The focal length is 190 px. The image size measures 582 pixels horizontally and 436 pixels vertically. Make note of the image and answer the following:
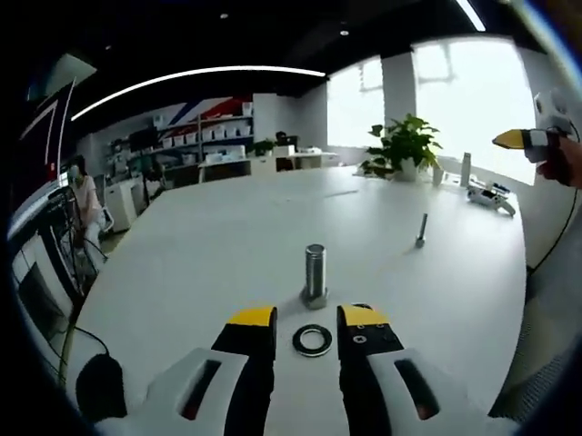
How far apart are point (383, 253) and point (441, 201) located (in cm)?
45.0

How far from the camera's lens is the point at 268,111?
15.809 ft

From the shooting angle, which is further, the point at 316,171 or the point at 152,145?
the point at 152,145

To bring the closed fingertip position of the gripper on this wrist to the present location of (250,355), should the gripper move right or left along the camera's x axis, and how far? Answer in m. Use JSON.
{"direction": "left", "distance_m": 0.018}

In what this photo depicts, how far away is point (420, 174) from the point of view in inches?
37.84

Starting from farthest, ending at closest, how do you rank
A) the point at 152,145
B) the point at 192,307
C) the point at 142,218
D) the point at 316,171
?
the point at 152,145 → the point at 316,171 → the point at 142,218 → the point at 192,307

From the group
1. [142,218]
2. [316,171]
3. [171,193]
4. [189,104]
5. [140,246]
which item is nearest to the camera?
[140,246]

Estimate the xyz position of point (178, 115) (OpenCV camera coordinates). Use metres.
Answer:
(-3.430, -2.903, 3.850)

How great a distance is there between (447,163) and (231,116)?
4.893 m

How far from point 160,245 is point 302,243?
10.89 inches

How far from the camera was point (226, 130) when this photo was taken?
14.537ft

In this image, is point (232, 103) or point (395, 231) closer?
point (395, 231)

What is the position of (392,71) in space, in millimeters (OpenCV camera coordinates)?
(1351, -2299, 2032)

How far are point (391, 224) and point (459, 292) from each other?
8.36 inches

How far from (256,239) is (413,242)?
0.271 meters

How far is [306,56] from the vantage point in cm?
284.5

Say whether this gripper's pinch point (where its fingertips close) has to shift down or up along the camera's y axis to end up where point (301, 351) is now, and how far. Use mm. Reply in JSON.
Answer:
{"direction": "down", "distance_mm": 56}

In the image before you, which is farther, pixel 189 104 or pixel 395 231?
pixel 189 104

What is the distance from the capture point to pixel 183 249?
28.7 centimetres

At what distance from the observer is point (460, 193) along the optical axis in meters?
0.663

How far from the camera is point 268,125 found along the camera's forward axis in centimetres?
492.8

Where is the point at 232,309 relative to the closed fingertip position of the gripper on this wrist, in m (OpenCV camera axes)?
(-0.072, 0.041, 0.053)

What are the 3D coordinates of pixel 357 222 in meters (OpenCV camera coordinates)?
(0.109, 0.003, 0.378)

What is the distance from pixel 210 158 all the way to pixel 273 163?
1040mm

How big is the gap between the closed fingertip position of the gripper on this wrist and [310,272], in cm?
4.5

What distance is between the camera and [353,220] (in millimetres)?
390

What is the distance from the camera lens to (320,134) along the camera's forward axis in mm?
4486
